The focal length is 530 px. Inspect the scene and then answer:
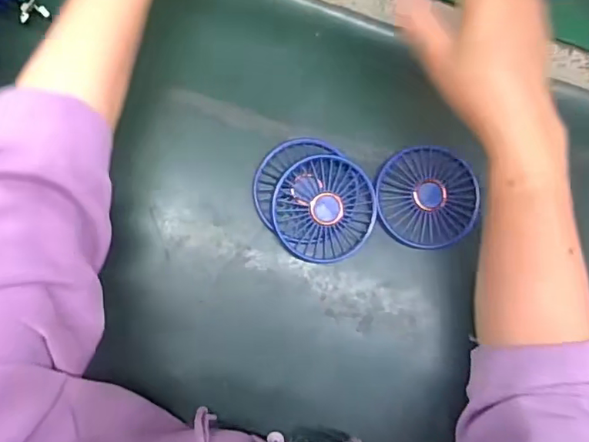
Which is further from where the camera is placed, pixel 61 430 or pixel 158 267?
pixel 158 267

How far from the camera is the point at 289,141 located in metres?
0.455

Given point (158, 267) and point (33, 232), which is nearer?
point (33, 232)

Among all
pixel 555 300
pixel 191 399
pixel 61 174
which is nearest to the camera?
pixel 61 174

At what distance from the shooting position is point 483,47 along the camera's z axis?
340 millimetres

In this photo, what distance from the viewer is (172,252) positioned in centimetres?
44.6

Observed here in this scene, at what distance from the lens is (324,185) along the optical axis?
444mm

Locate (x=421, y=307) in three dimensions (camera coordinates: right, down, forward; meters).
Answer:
(0.107, 0.073, 0.458)

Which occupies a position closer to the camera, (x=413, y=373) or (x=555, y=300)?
(x=555, y=300)

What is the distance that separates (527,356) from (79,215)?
1.033 ft

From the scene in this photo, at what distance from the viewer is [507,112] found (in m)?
0.343

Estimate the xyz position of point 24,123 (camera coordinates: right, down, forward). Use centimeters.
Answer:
(-16.6, -6.0, 31.8)

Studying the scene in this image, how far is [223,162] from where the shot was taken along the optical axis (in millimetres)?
450

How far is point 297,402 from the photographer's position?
0.449m

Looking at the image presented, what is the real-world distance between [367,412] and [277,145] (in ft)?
0.778

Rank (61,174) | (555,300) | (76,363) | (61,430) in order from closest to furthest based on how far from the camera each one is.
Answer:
1. (61,430)
2. (76,363)
3. (61,174)
4. (555,300)

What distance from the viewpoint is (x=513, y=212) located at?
0.360m

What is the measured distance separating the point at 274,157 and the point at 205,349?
172mm

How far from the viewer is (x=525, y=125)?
0.342 meters

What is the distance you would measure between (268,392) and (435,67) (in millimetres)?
285

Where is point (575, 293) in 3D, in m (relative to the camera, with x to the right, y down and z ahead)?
(0.190, 0.049, 0.375)

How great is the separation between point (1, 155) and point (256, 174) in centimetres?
20.2

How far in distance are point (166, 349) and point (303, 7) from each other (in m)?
0.313
